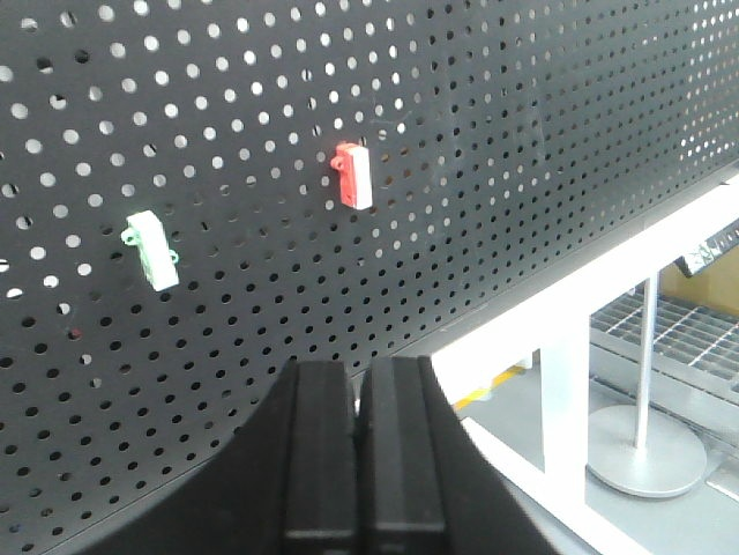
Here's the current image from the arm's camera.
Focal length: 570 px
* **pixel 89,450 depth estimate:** 13 inches.
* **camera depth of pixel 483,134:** 17 inches.
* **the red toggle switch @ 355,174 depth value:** 13 inches.
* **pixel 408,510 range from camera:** 3 inches.
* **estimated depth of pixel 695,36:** 21 inches.
